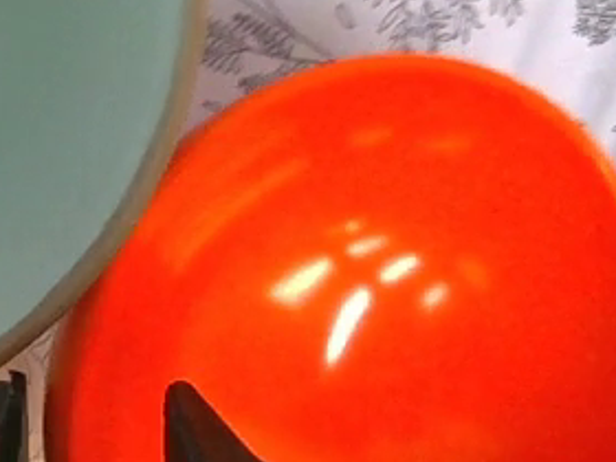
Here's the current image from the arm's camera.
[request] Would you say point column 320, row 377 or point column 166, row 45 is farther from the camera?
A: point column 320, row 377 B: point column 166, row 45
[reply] A
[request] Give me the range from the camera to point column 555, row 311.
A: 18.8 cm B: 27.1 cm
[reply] A
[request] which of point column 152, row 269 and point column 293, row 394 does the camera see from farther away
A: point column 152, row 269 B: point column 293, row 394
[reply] B
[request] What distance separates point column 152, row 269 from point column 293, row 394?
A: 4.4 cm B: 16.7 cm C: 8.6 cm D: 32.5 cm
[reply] A
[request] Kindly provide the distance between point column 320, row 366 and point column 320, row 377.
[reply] 0.2 cm
